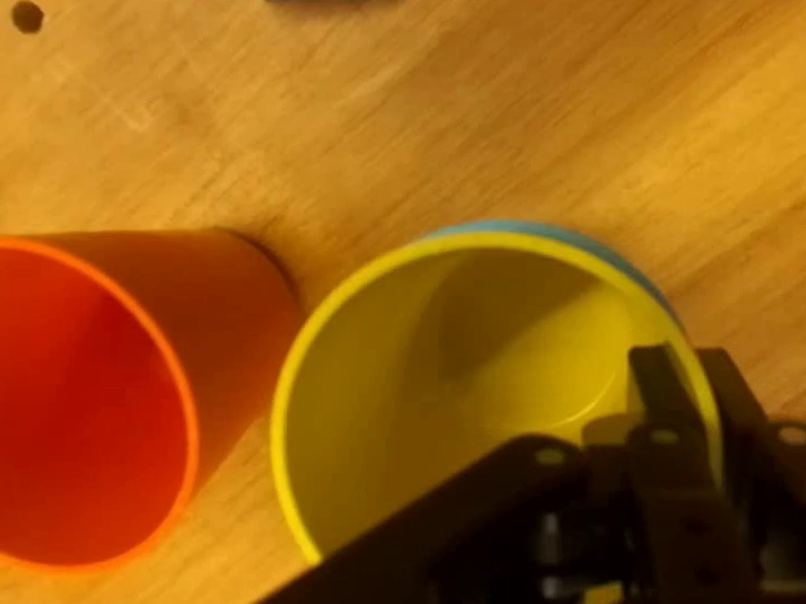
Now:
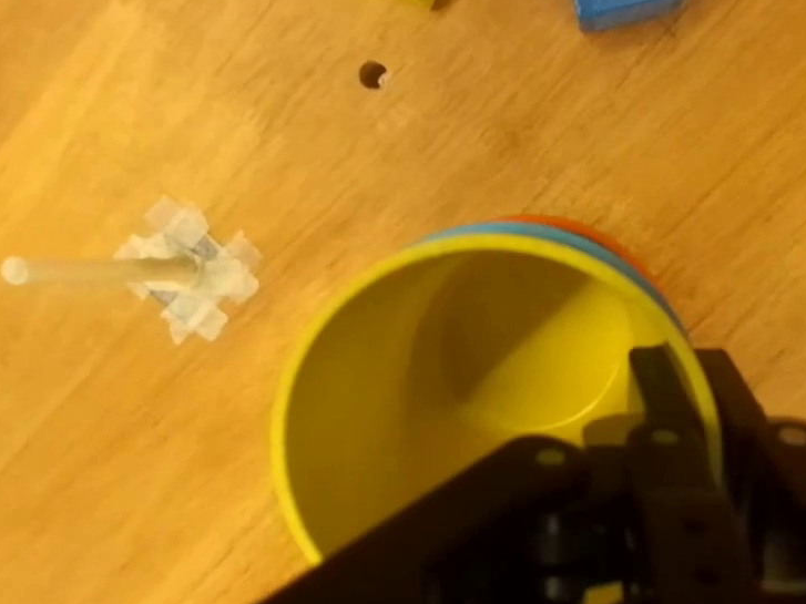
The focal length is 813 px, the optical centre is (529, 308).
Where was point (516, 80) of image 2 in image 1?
[187, 44]
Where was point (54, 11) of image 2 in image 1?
out of view
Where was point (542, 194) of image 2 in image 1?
[214, 181]
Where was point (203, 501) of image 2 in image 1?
out of view
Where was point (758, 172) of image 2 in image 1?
[454, 189]
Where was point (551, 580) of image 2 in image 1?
on the gripper
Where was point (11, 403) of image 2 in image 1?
out of view
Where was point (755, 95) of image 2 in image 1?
[455, 99]
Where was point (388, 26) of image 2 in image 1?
out of view
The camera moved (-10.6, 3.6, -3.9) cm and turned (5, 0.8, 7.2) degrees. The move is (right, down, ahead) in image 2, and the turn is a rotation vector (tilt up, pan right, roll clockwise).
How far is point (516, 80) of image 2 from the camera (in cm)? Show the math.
Match in image 1: (187, 44)
Lens distortion: small
Without the rotation = (187, 44) rotated by (-5, -0.8, -7.2) degrees = (156, 163)
Shift in x = 156 - 516 = -360 px
Pixels from centre = 156 - 529 = -373 px
Depth = (focal length * move right - pixels from centre * move ahead) / shift = (813 * (-10.6) - (-373) * (-3.9)) / (-360) = (-8617.8 - 1454.7) / (-360) = -10072.5 / (-360) = 28.0 cm
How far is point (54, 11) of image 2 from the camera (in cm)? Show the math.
Match in image 1: out of view, so can't triangulate
Depth: about 29.0 cm
